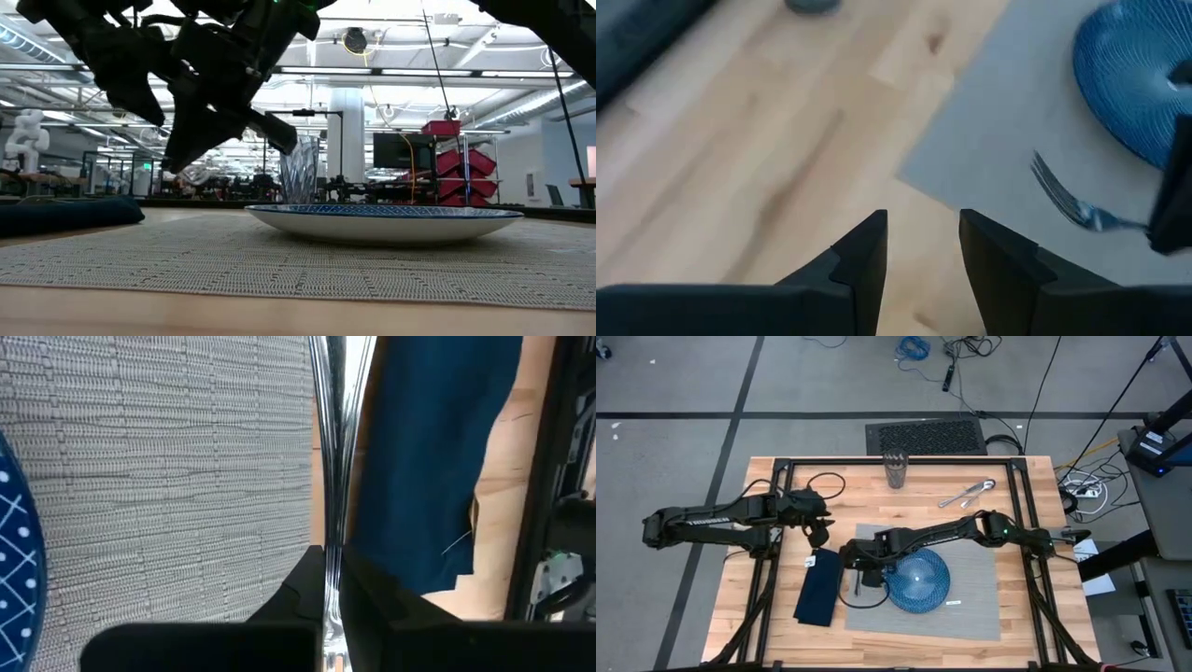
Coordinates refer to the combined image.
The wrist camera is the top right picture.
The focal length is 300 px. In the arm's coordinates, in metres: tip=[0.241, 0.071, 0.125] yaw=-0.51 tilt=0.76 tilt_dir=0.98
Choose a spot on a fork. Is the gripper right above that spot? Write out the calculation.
Fork: pixel (1066, 203)
Where the gripper would land: (898, 266)
Gap right in the image ≈ 0.145 m
Gap up in the image ≈ 0.052 m
Image right, in the arm's axes = (cos(yaw), sin(yaw)) = (cos(-0.51), sin(-0.51)) = (0.873, -0.488)
Image up, in the arm's axes = (-sin(yaw), cos(yaw)) = (0.488, 0.873)
Move = gap right * image right + gap up * image up = 0.145 * (0.873, -0.488) + 0.052 * (0.488, 0.873) = (0.152, -0.025) m
New position = tip + move = (0.241, 0.071) + (0.152, -0.025) = (0.393, 0.046) m
Distance to move = sqrt(0.152^2 + (-0.025)^2) = 0.154 m
Lined up (within 0.02 m)? 0.154 >= 0.02, so no
